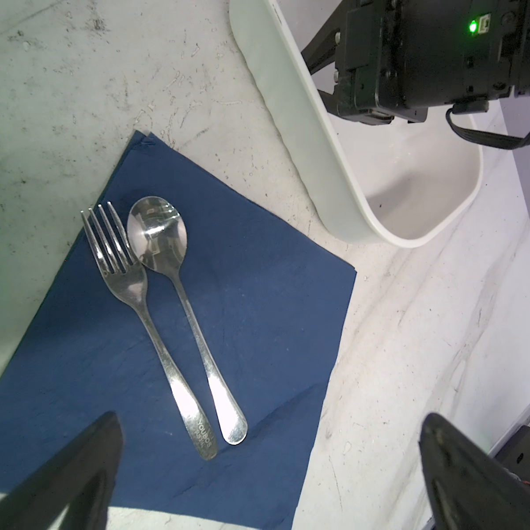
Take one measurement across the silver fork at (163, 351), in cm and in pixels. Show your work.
Actual span ≈ 16.8 cm
Endpoints: (91, 208), (215, 455)
Apparent span = √((215 - 91)² + (455 - 208)²) = 276 px
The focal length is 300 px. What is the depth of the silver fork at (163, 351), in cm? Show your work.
Depth = focal length × actual span / apparent span = 300 × 16.8 / 276 = 18.3 cm
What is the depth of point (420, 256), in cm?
31.6
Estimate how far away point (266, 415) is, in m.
0.220
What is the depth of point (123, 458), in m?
0.177
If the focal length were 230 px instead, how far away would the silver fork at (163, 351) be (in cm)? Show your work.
Depth = focal length × actual span / apparent span = 230 × 16.8 / 276 = 14.0 cm
